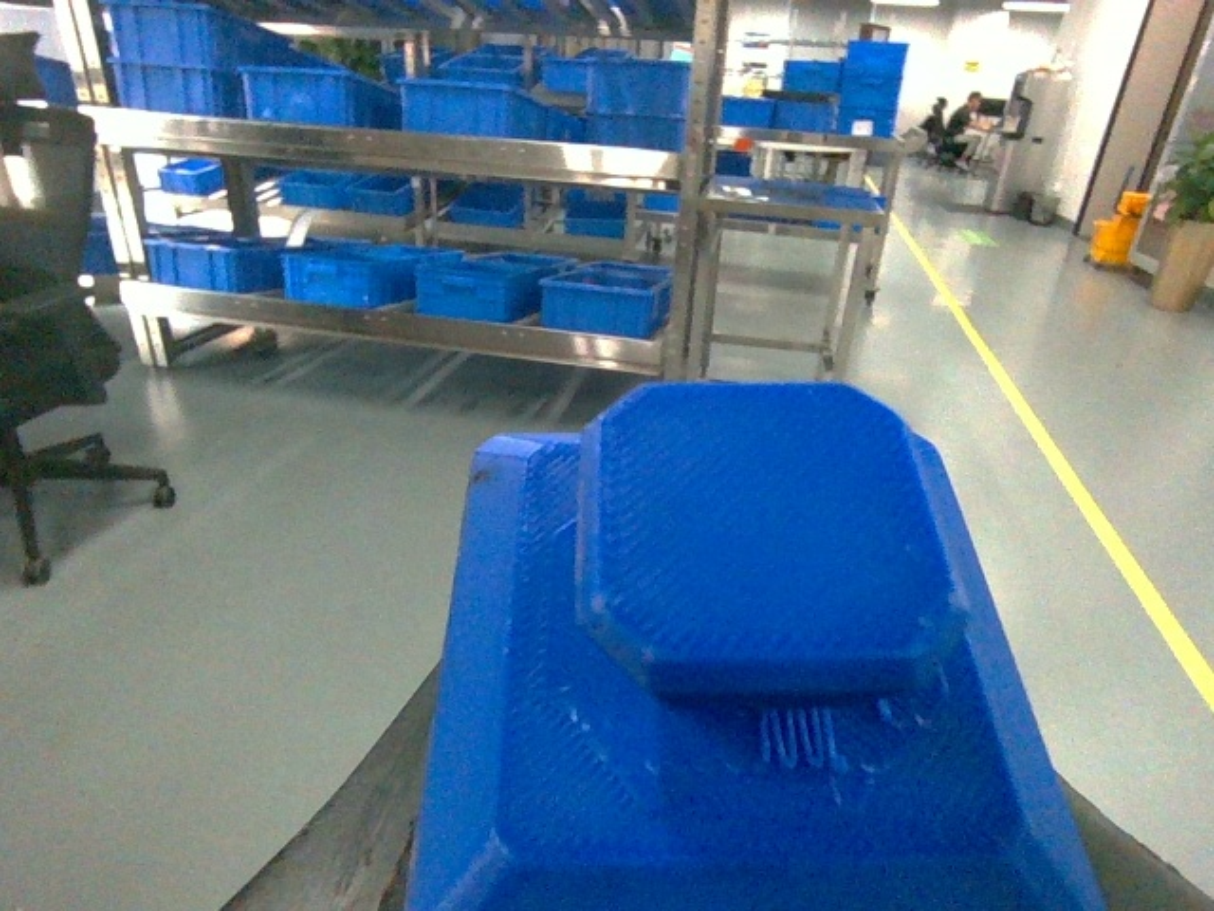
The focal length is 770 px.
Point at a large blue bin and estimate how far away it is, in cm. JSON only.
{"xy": [786, 739], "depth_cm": 6.1}
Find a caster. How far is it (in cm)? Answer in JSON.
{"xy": [35, 574], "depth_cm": 170.4}
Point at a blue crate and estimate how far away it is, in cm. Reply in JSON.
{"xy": [317, 95], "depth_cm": 220.8}
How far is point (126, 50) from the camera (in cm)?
228.8
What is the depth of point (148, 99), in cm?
232.9
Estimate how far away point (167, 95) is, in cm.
231.1
